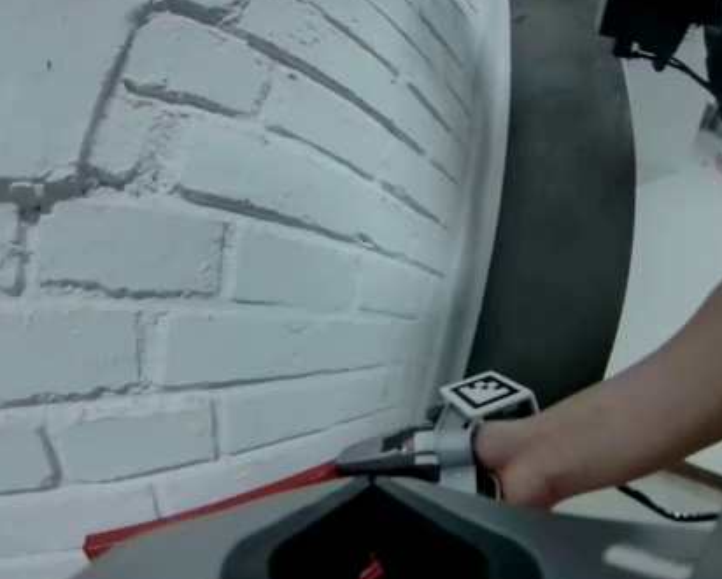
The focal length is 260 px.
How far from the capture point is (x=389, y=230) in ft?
0.928

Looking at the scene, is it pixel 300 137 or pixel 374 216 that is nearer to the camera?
pixel 300 137

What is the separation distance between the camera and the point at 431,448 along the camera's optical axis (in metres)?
0.193

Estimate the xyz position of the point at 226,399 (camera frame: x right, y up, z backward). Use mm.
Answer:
(-102, -79, -173)

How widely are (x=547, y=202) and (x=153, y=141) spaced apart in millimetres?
466

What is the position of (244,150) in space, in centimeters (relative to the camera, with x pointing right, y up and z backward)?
(-7.8, 9.9, -17.1)

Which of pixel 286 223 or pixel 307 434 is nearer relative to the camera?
pixel 286 223

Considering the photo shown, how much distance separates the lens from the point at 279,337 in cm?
20.3

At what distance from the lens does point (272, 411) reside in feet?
0.661

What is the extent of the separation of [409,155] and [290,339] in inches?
9.31

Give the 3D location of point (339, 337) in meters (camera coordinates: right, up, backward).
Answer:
(-0.021, -0.046, -0.248)

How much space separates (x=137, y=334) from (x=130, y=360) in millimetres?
17

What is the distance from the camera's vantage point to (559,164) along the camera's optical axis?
35.2 centimetres

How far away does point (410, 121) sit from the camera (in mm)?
286

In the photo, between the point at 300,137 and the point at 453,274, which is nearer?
the point at 300,137

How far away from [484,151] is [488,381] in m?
0.354

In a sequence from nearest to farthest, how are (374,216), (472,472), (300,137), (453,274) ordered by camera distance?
(472,472)
(300,137)
(374,216)
(453,274)

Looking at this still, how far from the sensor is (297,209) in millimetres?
206

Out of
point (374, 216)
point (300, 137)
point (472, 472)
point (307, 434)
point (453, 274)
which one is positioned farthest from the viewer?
point (453, 274)

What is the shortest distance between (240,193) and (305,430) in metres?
0.213

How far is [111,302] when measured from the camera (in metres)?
0.119

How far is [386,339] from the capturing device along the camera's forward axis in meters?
0.300

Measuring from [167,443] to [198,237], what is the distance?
0.473 feet
